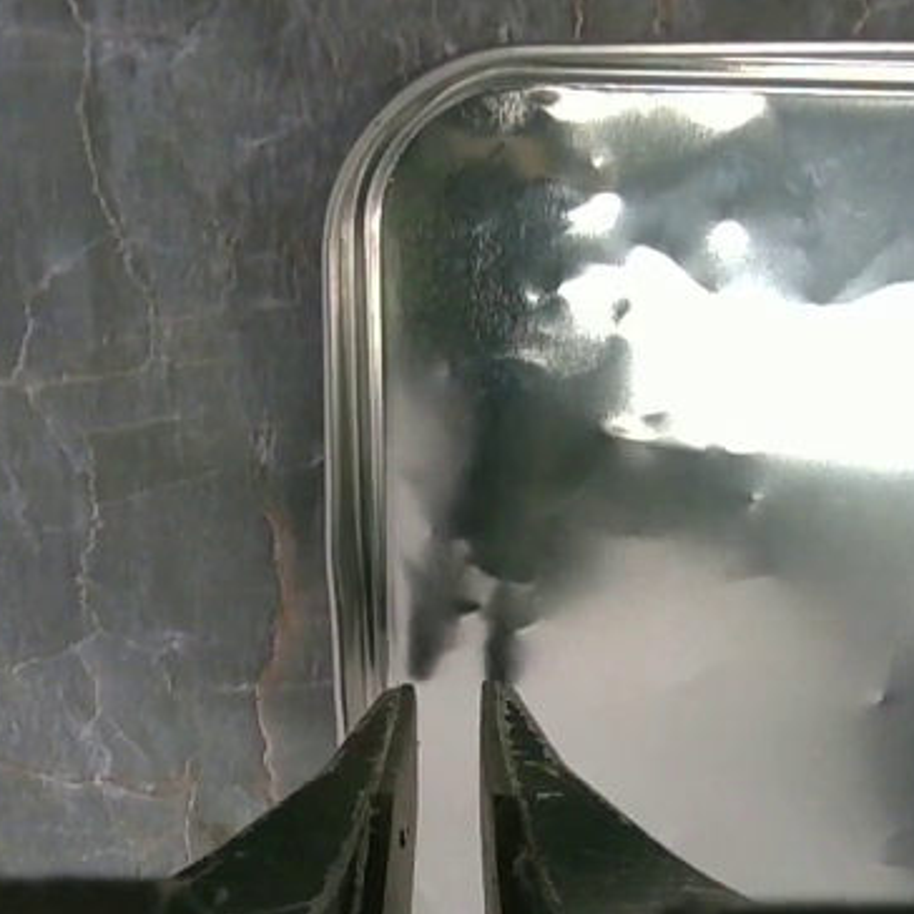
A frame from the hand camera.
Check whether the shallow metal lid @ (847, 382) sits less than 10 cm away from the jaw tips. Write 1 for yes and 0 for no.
1
